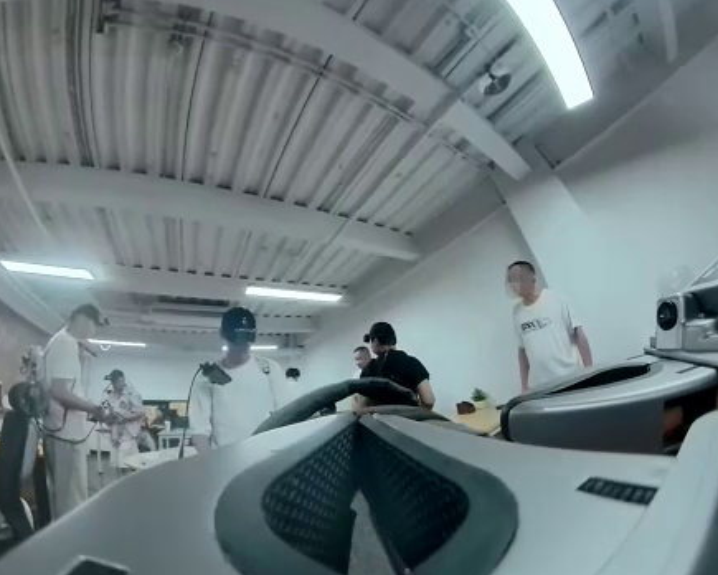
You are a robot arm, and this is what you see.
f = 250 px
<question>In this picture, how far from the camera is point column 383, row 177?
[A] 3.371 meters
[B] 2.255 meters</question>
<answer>B</answer>
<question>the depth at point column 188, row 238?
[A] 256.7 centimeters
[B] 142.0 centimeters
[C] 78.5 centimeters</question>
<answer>A</answer>
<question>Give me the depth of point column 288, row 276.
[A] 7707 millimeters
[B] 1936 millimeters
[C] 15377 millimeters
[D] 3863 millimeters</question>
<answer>D</answer>
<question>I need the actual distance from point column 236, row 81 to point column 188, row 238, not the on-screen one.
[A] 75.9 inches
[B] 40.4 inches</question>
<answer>A</answer>
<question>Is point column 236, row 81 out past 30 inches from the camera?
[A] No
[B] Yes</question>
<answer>B</answer>
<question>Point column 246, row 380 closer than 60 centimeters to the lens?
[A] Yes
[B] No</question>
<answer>B</answer>
